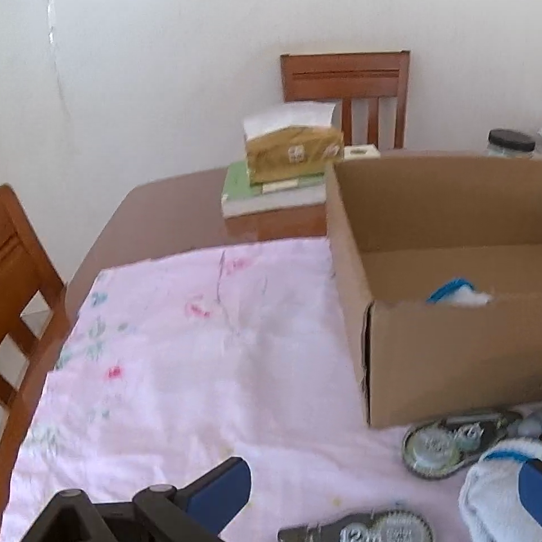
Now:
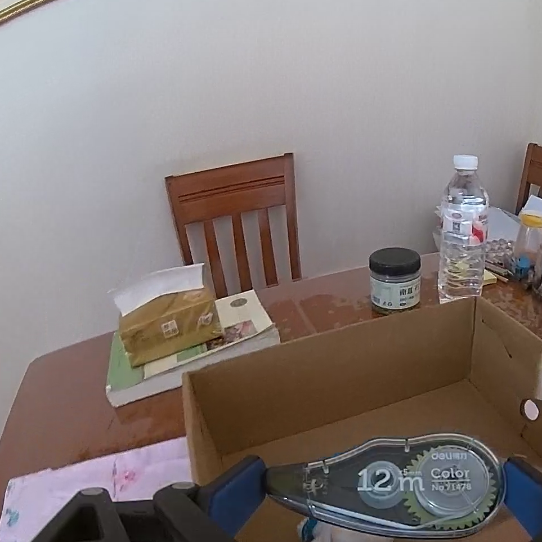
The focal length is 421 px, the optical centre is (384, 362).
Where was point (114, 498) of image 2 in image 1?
[219, 280]
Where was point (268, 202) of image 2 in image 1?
[379, 92]
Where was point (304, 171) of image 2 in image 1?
[417, 72]
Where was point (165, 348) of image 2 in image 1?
[287, 172]
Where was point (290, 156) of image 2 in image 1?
[406, 54]
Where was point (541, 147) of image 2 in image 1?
out of view
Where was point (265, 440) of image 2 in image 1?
[381, 250]
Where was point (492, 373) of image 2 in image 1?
out of view
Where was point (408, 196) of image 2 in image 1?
[515, 113]
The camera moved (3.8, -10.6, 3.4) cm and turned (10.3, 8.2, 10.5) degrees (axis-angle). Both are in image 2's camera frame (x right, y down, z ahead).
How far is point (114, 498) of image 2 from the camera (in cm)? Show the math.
Match in image 1: (219, 280)
Lens distortion: too large to triangulate
Depth: about 32.2 cm
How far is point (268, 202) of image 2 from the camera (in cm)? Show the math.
Match in image 1: (379, 92)
Lens distortion: too large to triangulate
Depth: about 114.2 cm
